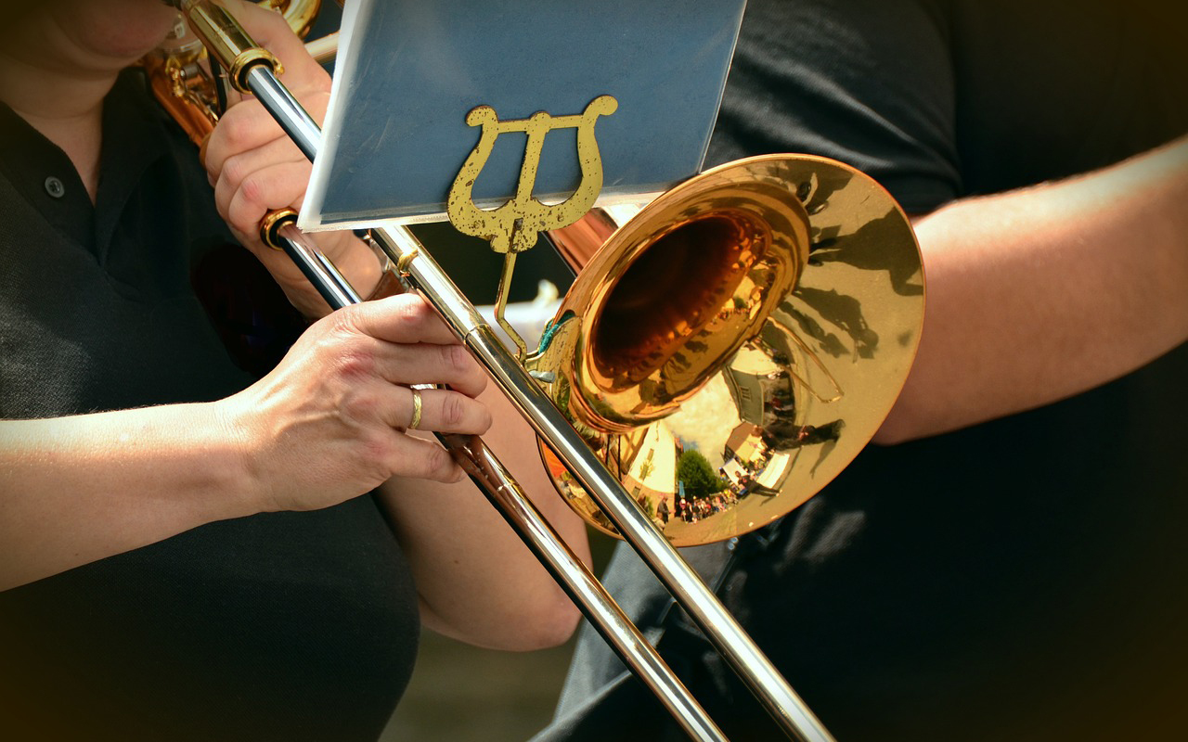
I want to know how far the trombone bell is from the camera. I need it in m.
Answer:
0.867 m.
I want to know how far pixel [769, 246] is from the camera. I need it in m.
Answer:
0.839 m.
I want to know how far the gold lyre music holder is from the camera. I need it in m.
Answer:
0.711 m.
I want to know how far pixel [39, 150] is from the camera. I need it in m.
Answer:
0.853 m.
